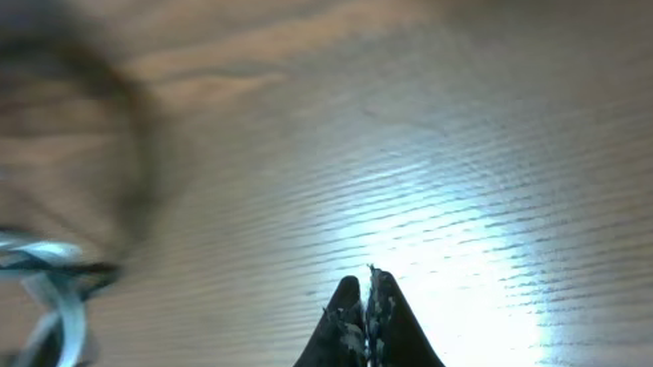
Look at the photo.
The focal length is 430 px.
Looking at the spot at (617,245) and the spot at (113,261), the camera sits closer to the spot at (617,245).
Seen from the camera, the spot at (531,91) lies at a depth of 16.8 cm.
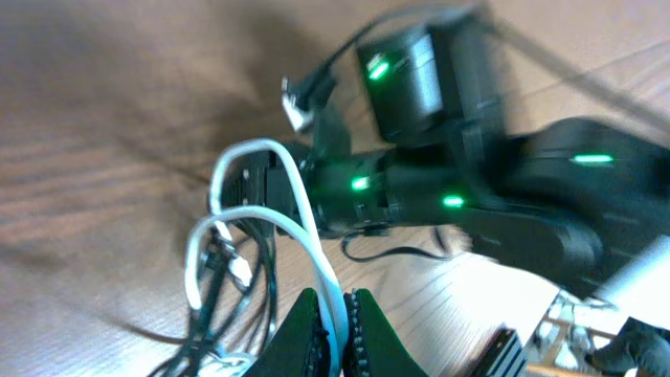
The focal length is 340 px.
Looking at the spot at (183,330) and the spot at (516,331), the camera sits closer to the spot at (183,330).
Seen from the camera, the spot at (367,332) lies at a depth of 6.9 cm.
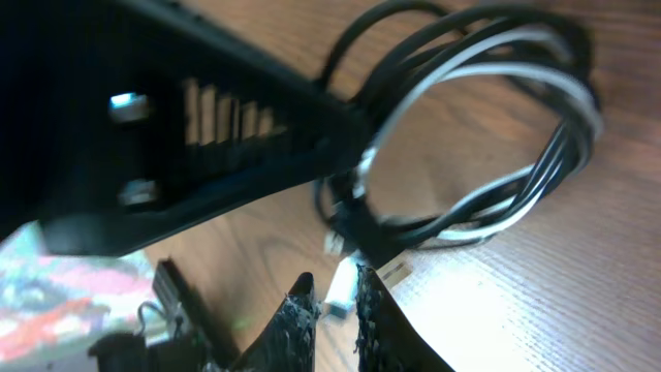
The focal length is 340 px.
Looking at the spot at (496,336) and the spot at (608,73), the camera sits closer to the spot at (608,73).
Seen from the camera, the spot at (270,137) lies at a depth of 9.3 cm.
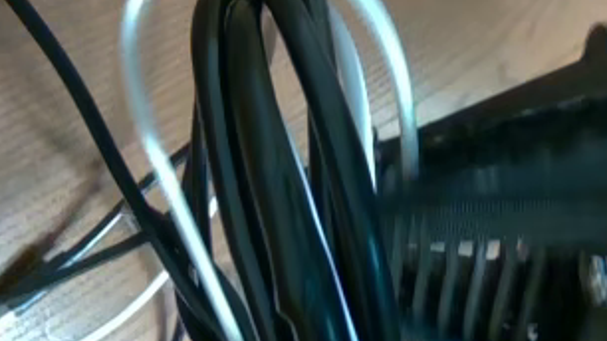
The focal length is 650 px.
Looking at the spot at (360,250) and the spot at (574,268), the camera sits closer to the spot at (360,250).
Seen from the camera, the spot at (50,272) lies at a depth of 24.2 cm.
